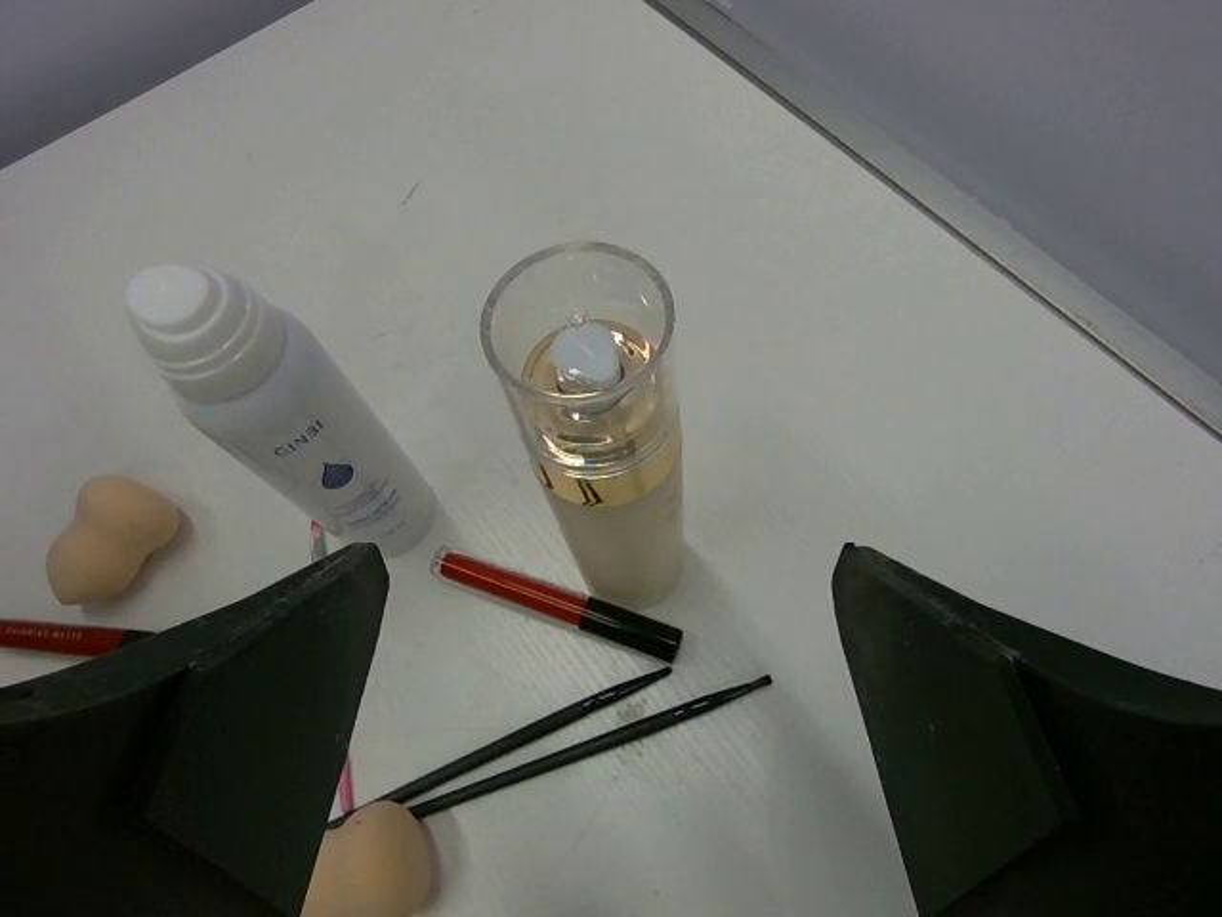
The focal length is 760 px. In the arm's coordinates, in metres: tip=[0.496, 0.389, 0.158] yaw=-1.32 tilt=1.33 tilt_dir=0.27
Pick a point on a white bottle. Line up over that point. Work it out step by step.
White bottle: at (249, 371)
Where the gripper would land: (640, 693)
Gap right in the image ≈ -0.097 m
Gap up in the image ≈ 0.061 m
Image right, in the arm's axes = (cos(yaw), sin(yaw)) = (cos(-1.32), sin(-1.32)) = (0.248, -0.969)
Image up, in the arm's axes = (-sin(yaw), cos(yaw)) = (0.969, 0.248)
Move = gap right * image right + gap up * image up = -0.097 * (0.248, -0.969) + 0.061 * (0.969, 0.248) = (0.035, 0.109) m
Goal = tip + move = (0.496, 0.389) + (0.035, 0.109) = (0.531, 0.498) m
Distance to move = sqrt(0.035^2 + 0.109^2) = 0.114 m
Lined up to begin with (within 0.02 m)? 0.114 >= 0.02, so no
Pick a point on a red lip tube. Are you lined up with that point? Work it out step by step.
Red lip tube: at (520, 591)
Where the gripper would land: (640, 693)
Gap right in the image ≈ -0.046 m
Gap up in the image ≈ 0.038 m
Image right, in the arm's axes = (cos(yaw), sin(yaw)) = (cos(-1.32), sin(-1.32)) = (0.248, -0.969)
Image up, in the arm's axes = (-sin(yaw), cos(yaw)) = (0.969, 0.248)
Move = gap right * image right + gap up * image up = -0.046 * (0.248, -0.969) + 0.038 * (0.969, 0.248) = (0.025, 0.054) m
Goal = tip + move = (0.496, 0.389) + (0.025, 0.054) = (0.521, 0.443) m
Distance to move = sqrt(0.025^2 + 0.054^2) = 0.060 m
Lined up (within 0.02 m)? 0.060 >= 0.02, so no
